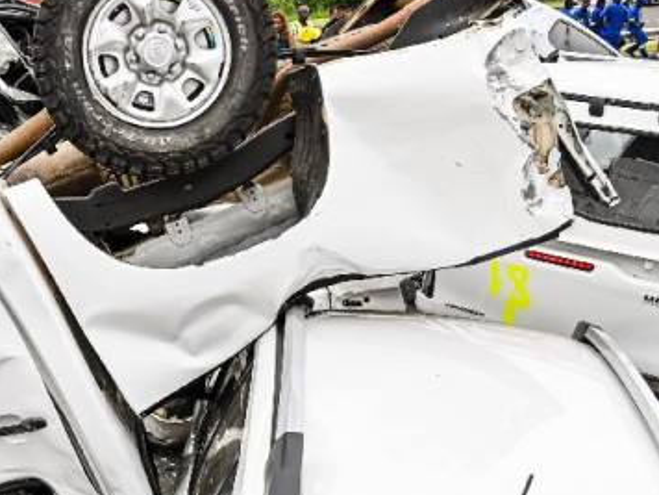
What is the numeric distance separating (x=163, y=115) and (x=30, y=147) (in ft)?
2.94

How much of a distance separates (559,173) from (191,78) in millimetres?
1223

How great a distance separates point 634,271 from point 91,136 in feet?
8.66

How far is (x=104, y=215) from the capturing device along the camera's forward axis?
371 cm

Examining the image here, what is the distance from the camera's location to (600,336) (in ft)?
13.3

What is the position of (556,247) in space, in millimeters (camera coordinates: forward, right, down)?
(5440, 1027, 4)

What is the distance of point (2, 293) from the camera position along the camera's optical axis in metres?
3.20

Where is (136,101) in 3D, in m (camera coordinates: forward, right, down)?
(3.71, -0.61, -0.46)

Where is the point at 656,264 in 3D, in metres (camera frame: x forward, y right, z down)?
(5.18, 1.41, 0.08)

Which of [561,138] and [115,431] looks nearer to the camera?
[115,431]

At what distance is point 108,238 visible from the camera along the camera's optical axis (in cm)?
394

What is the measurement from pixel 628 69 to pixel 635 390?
2708 millimetres

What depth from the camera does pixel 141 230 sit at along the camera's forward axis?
407 cm

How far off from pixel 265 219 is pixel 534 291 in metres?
1.95

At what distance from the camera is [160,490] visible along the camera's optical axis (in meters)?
3.51

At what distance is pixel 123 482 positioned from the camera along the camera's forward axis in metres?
3.35

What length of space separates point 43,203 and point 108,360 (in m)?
0.49

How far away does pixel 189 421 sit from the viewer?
4351 mm

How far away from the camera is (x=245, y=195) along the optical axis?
3999 mm

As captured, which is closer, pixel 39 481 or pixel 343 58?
pixel 39 481
